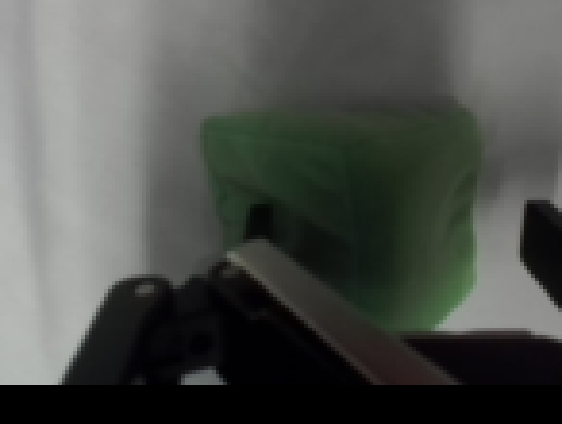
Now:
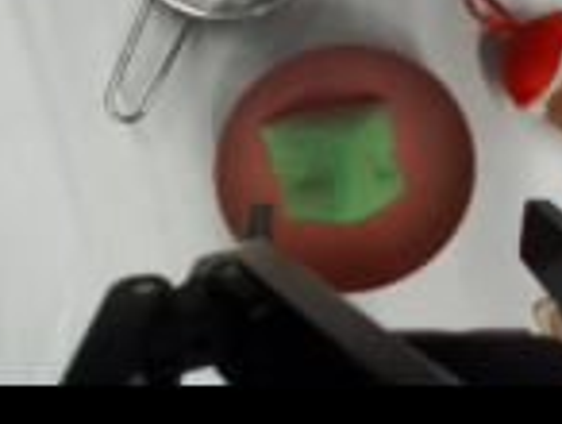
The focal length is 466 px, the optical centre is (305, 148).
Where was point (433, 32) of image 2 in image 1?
out of view
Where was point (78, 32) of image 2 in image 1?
out of view
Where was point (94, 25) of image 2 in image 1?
out of view
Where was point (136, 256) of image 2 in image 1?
out of view
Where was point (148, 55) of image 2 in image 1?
out of view
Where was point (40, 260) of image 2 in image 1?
out of view
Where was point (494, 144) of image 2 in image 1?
out of view
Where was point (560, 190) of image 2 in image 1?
out of view
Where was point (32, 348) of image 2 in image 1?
out of view
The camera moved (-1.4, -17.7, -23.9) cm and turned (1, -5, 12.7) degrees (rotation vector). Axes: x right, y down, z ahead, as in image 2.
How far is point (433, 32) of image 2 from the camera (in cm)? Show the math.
Same point in image 1: out of view, so can't triangulate
Estimated depth ≈ 34.8 cm
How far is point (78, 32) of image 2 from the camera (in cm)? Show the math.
Same point in image 1: out of view, so can't triangulate
Estimated depth ≈ 33.5 cm
